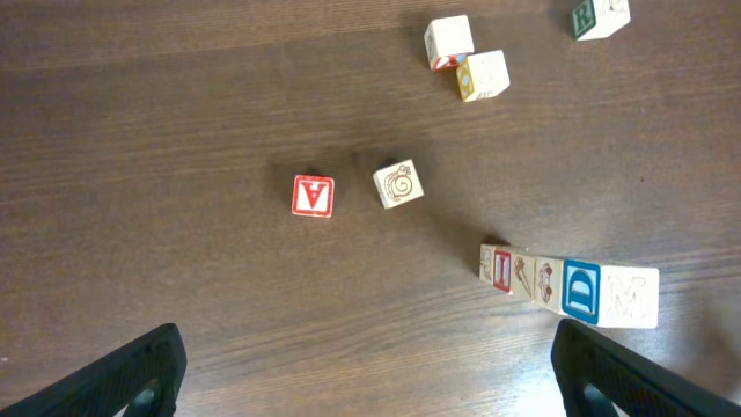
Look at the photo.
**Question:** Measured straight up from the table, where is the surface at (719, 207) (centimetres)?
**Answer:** 0.0 centimeters

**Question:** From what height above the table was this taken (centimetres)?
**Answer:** 32.2 centimeters

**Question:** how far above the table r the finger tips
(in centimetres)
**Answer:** 22.6 centimeters

